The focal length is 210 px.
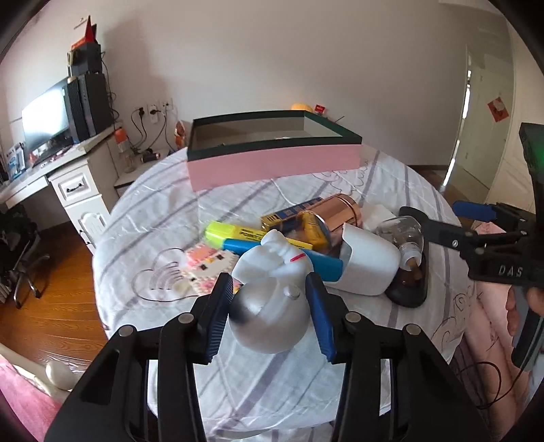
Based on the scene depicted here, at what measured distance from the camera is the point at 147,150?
113.6cm

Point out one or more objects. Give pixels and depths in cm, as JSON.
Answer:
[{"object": "counter", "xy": [258, 384], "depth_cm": 10.4}]

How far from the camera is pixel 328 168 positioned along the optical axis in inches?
12.57

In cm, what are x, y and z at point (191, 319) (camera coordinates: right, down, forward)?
(-3.0, 3.8, 7.4)

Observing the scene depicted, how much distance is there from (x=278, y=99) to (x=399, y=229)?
4.507ft

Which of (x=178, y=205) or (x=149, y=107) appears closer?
(x=178, y=205)

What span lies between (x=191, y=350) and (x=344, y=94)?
174.7cm

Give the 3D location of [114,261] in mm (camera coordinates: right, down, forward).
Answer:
(-162, 40, 177)

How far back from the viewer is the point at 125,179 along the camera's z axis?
0.947 metres

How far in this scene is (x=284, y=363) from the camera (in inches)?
4.49

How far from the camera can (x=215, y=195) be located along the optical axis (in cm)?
26.7

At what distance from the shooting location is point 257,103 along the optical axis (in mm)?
1229

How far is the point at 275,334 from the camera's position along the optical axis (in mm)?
96

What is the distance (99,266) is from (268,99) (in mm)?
1388

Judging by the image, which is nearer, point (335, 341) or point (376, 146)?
point (335, 341)

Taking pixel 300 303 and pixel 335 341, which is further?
pixel 300 303

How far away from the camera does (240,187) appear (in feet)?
0.925

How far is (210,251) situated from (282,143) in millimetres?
186
